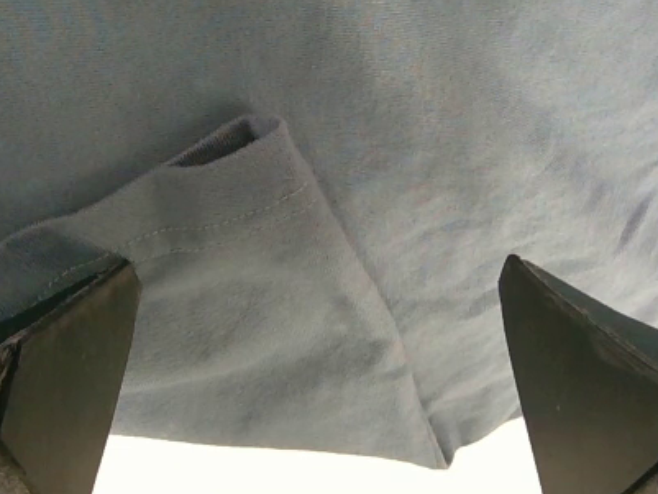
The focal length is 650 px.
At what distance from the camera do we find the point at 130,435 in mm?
188

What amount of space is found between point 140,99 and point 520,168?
108mm

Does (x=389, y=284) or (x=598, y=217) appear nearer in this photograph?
(x=389, y=284)

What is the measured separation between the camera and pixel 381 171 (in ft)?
0.535

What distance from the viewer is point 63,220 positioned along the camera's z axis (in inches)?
5.34

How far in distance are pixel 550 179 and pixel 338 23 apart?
9.0 cm

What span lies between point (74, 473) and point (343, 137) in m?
0.089

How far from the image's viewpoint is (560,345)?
114 millimetres

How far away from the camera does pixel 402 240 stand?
0.596ft

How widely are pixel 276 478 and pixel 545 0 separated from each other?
179 millimetres

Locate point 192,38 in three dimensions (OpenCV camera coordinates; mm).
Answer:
(-27, -41, 123)

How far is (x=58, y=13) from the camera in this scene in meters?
0.111

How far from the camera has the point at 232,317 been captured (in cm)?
17.1

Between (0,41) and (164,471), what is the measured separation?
14.5 centimetres

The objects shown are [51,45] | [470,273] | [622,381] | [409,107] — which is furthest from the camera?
[470,273]

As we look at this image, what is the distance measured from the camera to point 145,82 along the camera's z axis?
12.5cm

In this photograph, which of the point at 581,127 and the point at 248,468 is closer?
the point at 581,127

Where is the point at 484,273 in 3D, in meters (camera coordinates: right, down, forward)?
(0.049, 0.008, 0.206)

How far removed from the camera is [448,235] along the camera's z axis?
0.188 metres

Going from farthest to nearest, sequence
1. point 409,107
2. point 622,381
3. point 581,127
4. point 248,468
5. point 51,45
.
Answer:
point 248,468, point 581,127, point 409,107, point 51,45, point 622,381

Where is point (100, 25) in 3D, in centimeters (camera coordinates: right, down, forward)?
(-4.2, -4.1, 11.5)

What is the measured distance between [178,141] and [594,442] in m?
0.096

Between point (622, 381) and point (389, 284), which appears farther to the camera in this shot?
point (389, 284)
